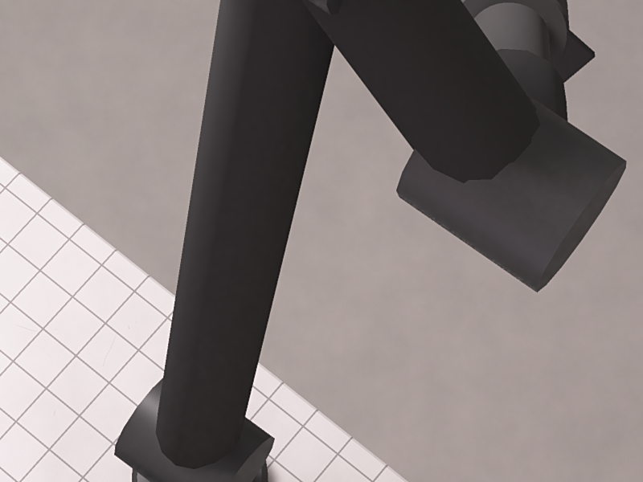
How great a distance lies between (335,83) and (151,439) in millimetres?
1028

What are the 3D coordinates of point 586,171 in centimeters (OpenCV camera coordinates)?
(11.3, -3.0, 85.9)

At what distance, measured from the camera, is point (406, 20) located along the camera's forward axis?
0.82m

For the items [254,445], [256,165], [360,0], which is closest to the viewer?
[360,0]

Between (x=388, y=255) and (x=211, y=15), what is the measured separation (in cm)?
34.7

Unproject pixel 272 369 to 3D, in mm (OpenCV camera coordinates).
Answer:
(-52, 135, 2113)

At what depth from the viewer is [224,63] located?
0.89 meters

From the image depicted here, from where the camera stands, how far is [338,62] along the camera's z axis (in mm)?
2241

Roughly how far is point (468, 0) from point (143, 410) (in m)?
0.40

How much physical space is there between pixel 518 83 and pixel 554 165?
0.07 meters

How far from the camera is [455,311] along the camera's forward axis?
7.016ft

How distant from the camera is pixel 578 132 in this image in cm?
88.1

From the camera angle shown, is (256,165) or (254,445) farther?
(254,445)

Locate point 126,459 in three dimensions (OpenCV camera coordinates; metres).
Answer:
(-0.124, 0.139, 1.275)

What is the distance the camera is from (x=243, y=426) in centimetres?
126.3

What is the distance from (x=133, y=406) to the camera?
4.605 ft

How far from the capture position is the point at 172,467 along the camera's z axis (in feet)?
4.11

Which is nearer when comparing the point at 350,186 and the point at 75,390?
the point at 75,390

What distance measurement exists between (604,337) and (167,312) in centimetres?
81.4

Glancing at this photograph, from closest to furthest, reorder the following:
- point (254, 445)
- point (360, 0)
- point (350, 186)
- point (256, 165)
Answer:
point (360, 0) < point (256, 165) < point (254, 445) < point (350, 186)

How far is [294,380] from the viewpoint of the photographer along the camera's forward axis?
2.11 meters

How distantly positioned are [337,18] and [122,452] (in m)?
0.52

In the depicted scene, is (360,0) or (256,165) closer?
(360,0)
